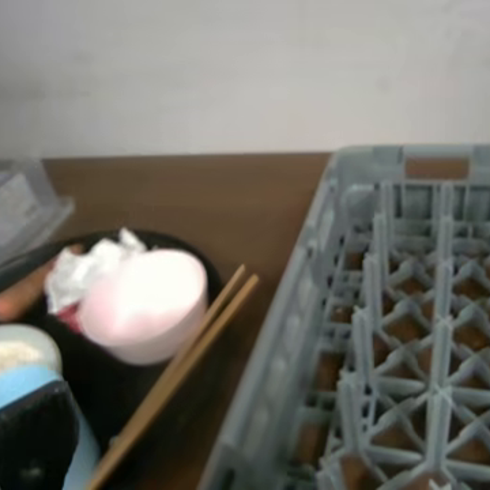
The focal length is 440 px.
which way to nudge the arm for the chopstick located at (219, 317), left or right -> The answer is left.
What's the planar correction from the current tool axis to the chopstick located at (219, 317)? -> It's 62 millimetres left and 167 millimetres down in the gripper's frame.
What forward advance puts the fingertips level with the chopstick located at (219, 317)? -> 280 millimetres ahead.
